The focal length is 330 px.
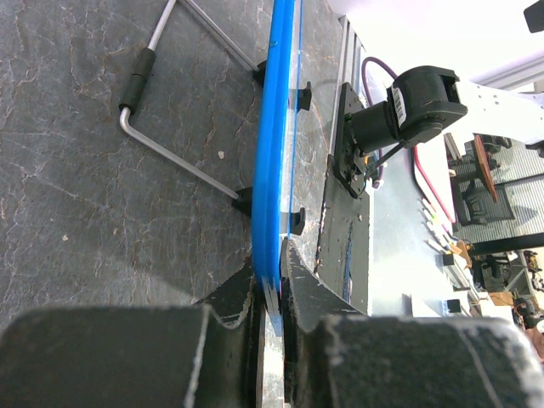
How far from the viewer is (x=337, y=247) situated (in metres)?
0.39

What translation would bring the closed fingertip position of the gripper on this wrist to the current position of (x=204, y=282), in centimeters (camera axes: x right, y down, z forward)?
(-4.8, 3.4, 8.1)

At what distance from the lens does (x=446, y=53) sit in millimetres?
731

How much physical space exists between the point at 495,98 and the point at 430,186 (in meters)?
0.42

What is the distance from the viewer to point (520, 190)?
13.110ft

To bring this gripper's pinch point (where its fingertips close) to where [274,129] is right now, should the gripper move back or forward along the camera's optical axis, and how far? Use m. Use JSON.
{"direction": "back", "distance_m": 0.071}

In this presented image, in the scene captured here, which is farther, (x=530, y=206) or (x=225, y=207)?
(x=530, y=206)

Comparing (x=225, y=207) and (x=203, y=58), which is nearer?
(x=225, y=207)

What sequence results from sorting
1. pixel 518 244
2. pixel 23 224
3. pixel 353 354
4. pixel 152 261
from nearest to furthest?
pixel 353 354, pixel 23 224, pixel 152 261, pixel 518 244

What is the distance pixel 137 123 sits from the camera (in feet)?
0.71

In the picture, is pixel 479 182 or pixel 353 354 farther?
pixel 479 182

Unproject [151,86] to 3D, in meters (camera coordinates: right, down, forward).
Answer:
(-0.089, -0.084, 0.234)

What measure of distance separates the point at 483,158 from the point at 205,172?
11.541 feet

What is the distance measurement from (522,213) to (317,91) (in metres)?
4.58

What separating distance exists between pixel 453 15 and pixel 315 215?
0.56 meters

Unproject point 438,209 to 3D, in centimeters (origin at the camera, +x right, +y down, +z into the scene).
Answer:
(41.1, 1.2, 84.8)

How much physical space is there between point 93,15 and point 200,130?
9.9 cm

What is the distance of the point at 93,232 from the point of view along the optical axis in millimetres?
179

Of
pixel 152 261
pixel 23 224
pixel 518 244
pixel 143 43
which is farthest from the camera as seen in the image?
pixel 518 244

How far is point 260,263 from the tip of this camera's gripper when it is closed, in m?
0.06

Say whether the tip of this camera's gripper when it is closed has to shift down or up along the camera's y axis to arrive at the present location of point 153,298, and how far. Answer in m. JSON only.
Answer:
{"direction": "down", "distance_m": 0.036}

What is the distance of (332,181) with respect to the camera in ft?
1.40

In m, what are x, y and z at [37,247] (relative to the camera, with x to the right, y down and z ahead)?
(-0.114, 0.020, 0.157)

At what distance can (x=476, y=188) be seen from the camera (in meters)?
4.11

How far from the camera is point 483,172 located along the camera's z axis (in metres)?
3.19

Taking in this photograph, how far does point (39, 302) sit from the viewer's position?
152 millimetres

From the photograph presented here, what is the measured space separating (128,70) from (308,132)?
23.5 cm
